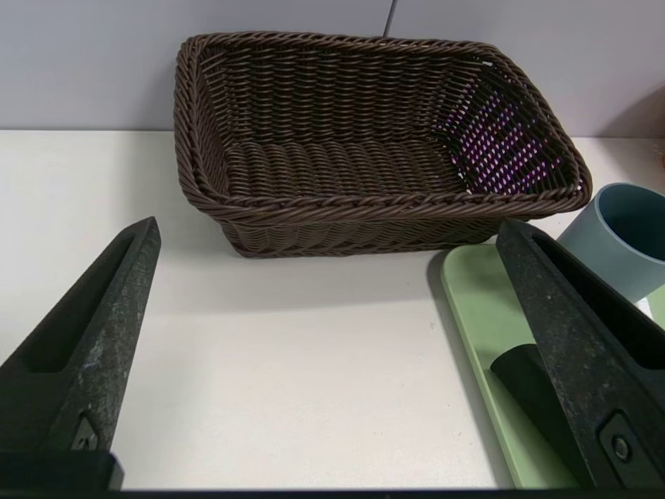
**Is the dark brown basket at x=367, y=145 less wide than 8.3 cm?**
No

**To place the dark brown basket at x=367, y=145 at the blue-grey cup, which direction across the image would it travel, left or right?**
Right

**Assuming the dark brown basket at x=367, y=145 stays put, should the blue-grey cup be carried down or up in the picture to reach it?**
Up

